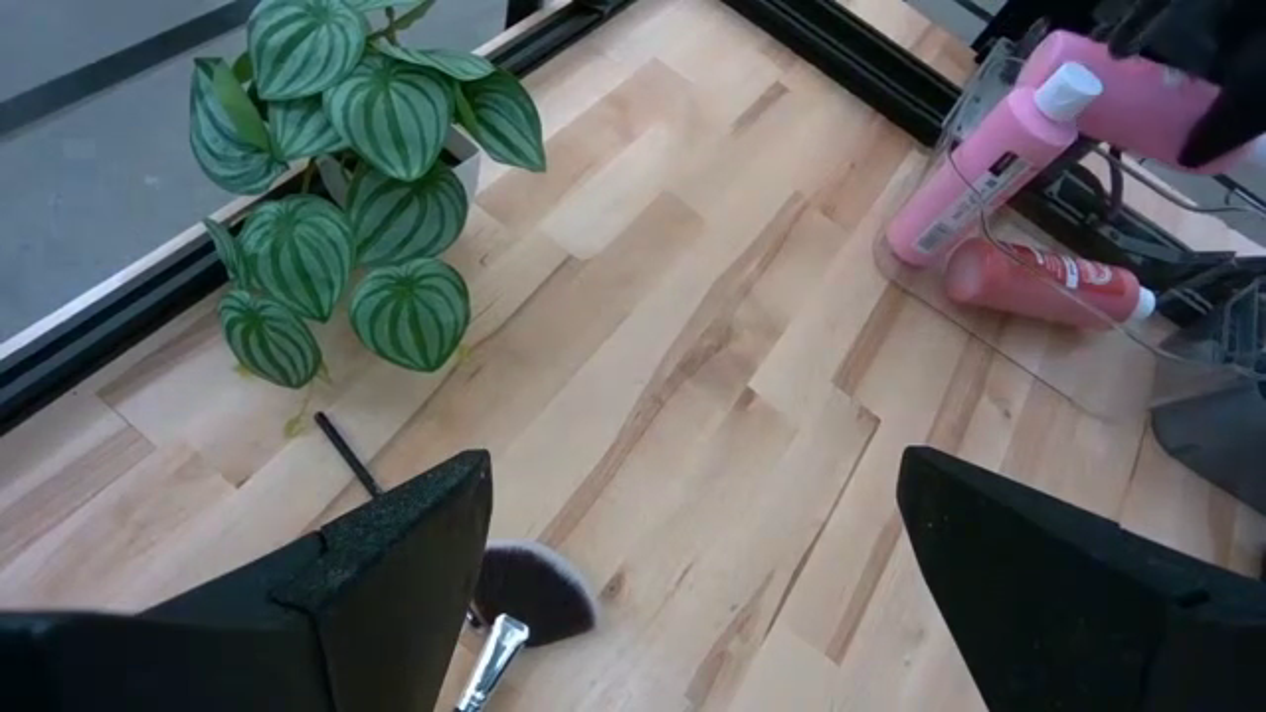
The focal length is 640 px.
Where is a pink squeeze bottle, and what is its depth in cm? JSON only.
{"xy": [1021, 137], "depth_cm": 38.3}
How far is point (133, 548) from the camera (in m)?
0.293
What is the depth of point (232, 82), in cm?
29.7
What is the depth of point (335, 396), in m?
0.347
